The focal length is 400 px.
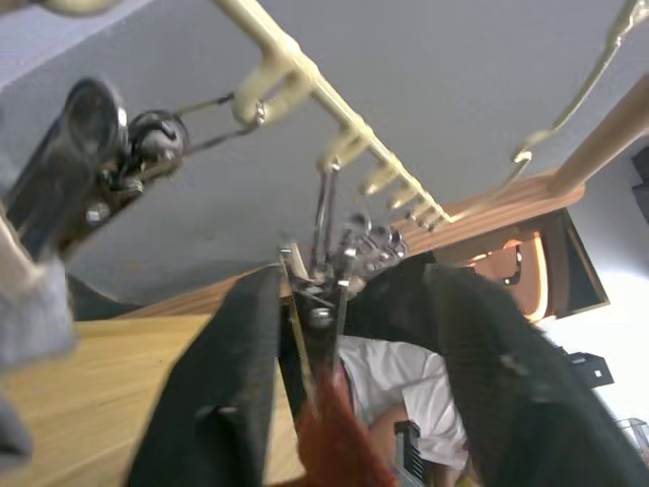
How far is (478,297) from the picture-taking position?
0.266 feet

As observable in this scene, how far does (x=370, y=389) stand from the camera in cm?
109.9

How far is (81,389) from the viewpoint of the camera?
0.283 meters

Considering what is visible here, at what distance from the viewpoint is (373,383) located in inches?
43.41

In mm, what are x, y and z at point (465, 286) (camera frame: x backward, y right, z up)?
(-86, 32, -10)

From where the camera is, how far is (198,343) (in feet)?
0.245

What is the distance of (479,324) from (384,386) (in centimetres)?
109.4

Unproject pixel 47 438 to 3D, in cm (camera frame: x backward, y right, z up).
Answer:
(-25.0, -17.4, -12.5)

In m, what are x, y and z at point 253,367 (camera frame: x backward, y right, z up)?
(-0.067, -0.011, -0.021)

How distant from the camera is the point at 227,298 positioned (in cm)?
8.6

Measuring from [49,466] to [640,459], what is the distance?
1.007ft

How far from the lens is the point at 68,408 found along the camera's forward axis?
270mm

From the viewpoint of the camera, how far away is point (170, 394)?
0.066 metres

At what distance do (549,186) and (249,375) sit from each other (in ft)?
1.503

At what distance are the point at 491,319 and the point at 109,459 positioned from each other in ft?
1.033

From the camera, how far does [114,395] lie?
1.006 ft
